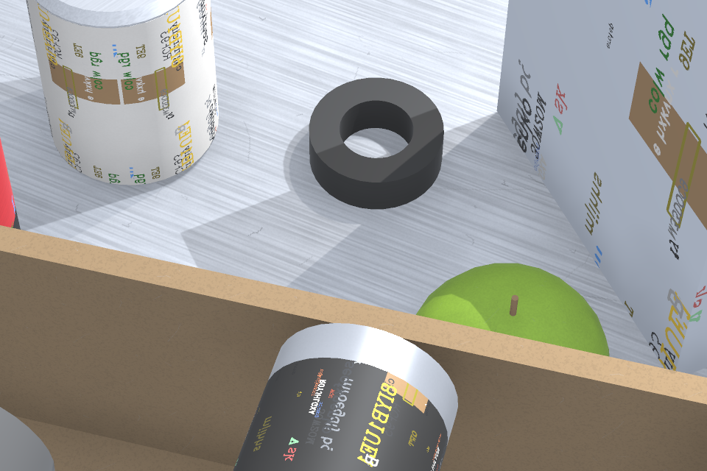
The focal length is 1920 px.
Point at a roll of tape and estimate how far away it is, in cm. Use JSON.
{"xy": [372, 174], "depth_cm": 81.2}
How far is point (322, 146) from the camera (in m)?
0.82
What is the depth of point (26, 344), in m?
0.71
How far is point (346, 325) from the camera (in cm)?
62.7
